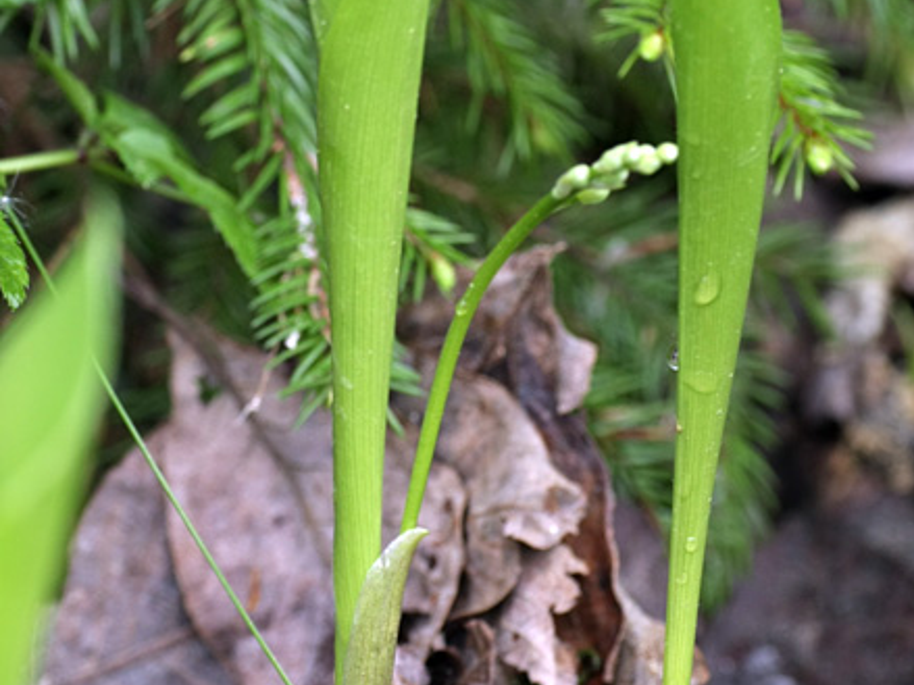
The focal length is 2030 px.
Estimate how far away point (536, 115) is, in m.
0.297
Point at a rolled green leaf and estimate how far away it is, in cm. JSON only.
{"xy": [375, 13], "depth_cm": 18.5}
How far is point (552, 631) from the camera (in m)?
0.249
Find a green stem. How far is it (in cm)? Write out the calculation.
Position in the image: (459, 344)
Edge pixels: (404, 523), (546, 194)
Size in the image = sqrt((546 - 404)**2 + (523 - 194)**2) = 358 px
Actual size ~ 3.5 cm
Distance from the camera = focal length * actual size / size in the image = 2030 * 3.5 / 358 = 19.8 cm
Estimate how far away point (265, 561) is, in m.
0.268
